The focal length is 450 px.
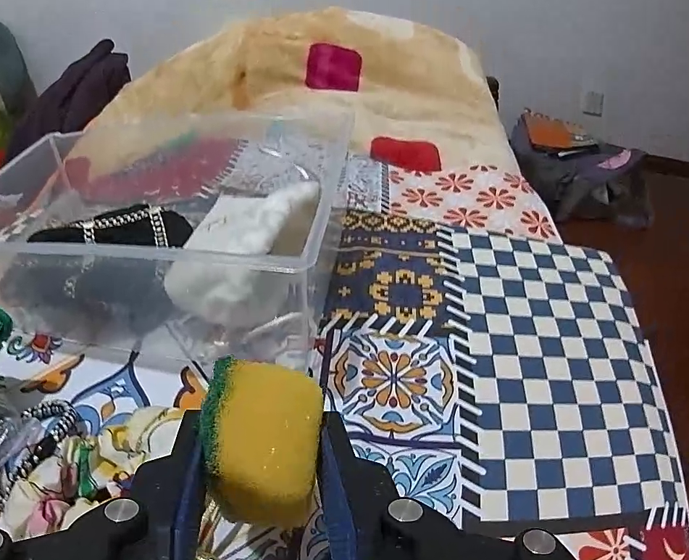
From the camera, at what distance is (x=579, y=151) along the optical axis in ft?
3.85

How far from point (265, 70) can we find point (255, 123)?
43.0 cm

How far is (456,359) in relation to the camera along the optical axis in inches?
8.78

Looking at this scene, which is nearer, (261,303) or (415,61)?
(261,303)

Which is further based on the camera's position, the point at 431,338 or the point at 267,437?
the point at 431,338

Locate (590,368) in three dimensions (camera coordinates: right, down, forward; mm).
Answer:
(138, 44, 217)

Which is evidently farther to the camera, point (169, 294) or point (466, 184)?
point (466, 184)

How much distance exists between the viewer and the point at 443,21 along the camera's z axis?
4.263 feet

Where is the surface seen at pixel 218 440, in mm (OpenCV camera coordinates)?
(-29, 38, 98)

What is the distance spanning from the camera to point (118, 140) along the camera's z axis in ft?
1.00

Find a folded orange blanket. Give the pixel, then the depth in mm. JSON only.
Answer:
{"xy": [327, 53], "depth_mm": 652}

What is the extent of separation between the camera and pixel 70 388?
202mm

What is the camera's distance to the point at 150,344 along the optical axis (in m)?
0.21

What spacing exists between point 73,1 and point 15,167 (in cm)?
151.5

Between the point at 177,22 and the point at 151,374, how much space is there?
1528 millimetres

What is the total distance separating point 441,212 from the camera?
1.371ft

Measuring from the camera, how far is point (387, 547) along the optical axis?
2.73 inches
